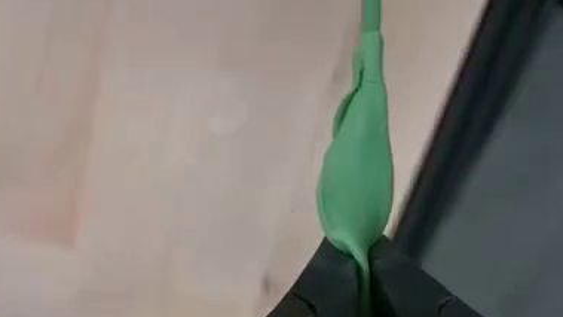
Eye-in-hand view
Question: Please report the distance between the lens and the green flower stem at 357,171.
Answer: 100 mm

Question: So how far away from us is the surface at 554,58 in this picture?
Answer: 1031 mm

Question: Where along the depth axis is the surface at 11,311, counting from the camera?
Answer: 231 mm

